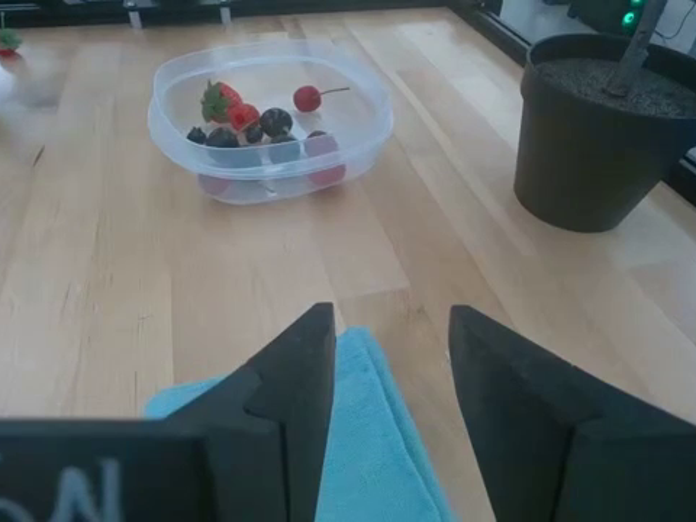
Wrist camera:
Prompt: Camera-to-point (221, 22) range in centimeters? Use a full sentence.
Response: The scene depth at point (221, 22) is 58.2 centimeters.

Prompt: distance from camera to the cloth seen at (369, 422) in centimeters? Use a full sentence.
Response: Measured from the camera, the cloth seen at (369, 422) is 19.7 centimeters away.

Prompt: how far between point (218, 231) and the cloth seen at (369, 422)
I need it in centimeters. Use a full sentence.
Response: A straight line from point (218, 231) to the cloth seen at (369, 422) would be 17.1 centimeters long.

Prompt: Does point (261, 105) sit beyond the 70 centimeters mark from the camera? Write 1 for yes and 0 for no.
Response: 0

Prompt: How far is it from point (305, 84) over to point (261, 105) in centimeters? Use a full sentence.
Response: The distance from point (305, 84) to point (261, 105) is 4.5 centimeters.

